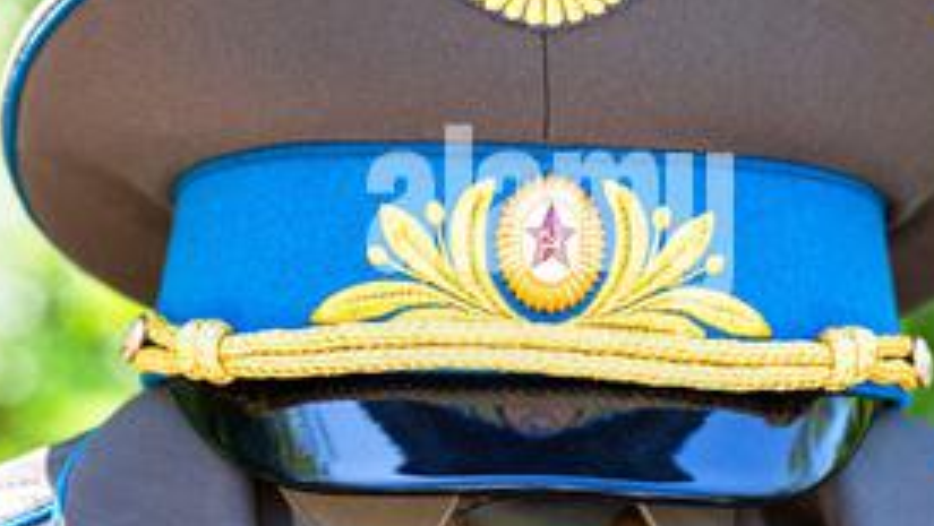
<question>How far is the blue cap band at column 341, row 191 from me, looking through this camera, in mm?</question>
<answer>It's 746 mm away.</answer>
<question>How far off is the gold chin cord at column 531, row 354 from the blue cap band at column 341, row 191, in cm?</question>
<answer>About 6.7 cm.</answer>
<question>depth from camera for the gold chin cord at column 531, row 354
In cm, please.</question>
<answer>It's about 72.3 cm away.</answer>
